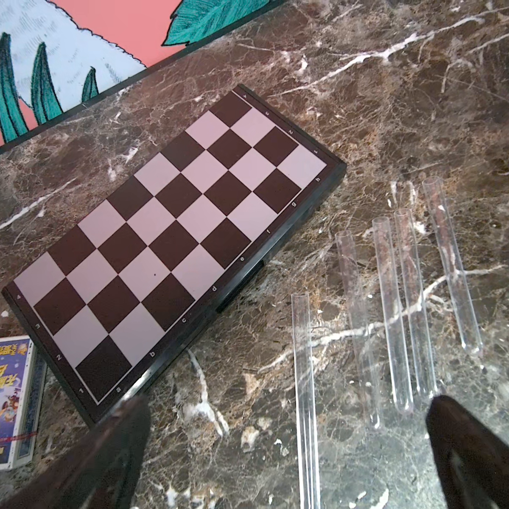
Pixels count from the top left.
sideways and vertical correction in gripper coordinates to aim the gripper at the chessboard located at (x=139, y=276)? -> 11.9 cm to the left / 3.9 cm down
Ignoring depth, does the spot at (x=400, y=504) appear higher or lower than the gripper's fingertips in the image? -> Lower
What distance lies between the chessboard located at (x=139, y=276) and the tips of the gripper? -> About 18.6 cm
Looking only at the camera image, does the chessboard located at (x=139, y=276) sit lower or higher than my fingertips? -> Higher
